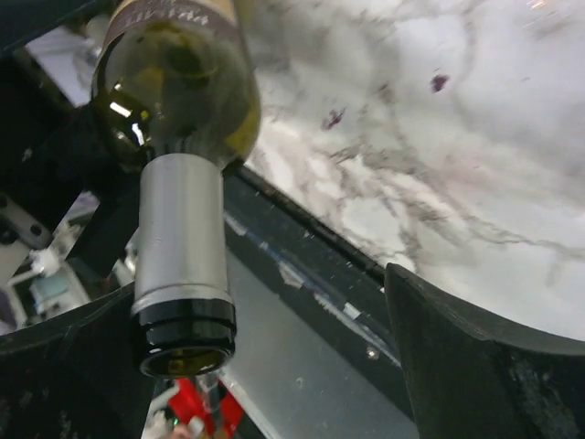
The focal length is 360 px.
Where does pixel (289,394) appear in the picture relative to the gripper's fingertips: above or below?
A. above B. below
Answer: B
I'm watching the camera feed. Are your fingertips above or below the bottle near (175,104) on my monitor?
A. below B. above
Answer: A
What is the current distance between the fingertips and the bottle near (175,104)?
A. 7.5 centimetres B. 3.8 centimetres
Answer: A
